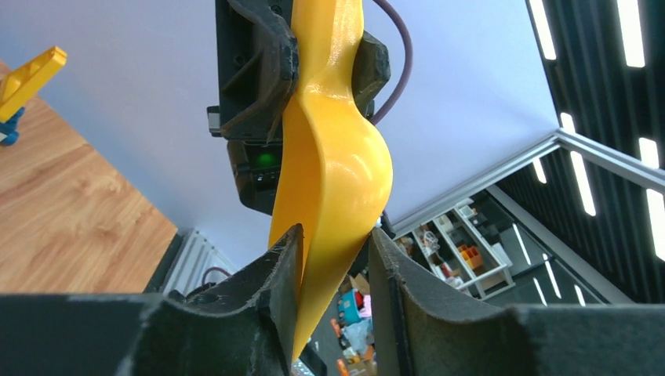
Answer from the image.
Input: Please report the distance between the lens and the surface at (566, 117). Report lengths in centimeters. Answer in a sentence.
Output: In this image, the depth of the surface at (566, 117) is roughly 362.8 centimeters.
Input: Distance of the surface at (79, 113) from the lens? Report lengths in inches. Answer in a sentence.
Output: Measured from the camera, the surface at (79, 113) is 27.6 inches away.
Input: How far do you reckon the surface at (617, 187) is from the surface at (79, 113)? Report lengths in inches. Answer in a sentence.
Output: The straight-line distance between the surface at (617, 187) and the surface at (79, 113) is 166.6 inches.
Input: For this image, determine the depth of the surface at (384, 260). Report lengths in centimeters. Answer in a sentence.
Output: Measured from the camera, the surface at (384, 260) is 10.9 centimeters away.
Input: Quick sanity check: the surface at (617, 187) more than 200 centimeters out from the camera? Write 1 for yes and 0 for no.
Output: 1
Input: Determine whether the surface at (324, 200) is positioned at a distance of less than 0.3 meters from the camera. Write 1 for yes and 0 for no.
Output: 1
